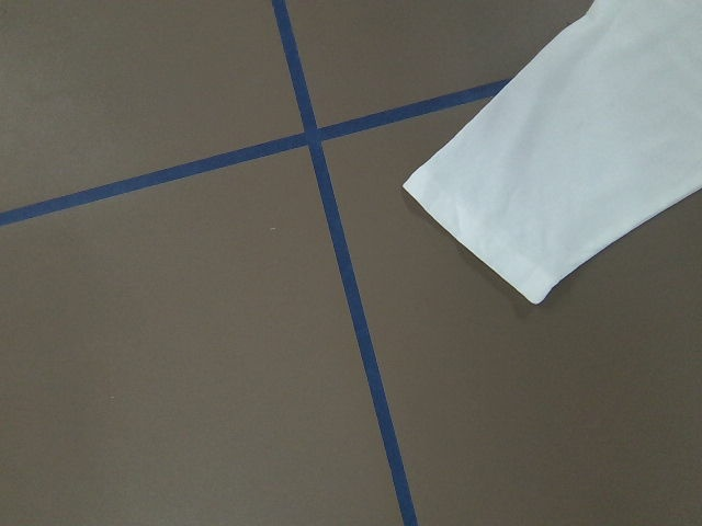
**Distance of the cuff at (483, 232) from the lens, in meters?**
0.37 meters, roughly.

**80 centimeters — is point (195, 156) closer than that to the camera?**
yes

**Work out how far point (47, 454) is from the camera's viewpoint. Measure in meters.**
About 0.38 meters from the camera.

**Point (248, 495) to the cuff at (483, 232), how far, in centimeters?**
26 centimeters or so.

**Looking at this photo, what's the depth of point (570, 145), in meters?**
Estimated at 0.37 meters.

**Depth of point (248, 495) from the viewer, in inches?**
15 inches, roughly.

